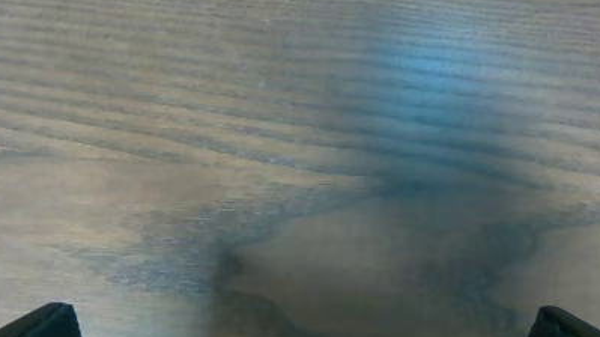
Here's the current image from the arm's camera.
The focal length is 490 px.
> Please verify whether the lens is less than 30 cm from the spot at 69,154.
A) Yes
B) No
A
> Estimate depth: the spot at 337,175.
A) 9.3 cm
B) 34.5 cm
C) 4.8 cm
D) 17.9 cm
D
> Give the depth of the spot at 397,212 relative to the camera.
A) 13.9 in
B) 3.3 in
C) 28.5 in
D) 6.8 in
D
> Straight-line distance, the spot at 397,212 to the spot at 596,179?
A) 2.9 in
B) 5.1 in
A
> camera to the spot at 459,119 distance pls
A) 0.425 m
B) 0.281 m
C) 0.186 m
C
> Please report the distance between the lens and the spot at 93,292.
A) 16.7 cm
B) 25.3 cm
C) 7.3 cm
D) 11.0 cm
A
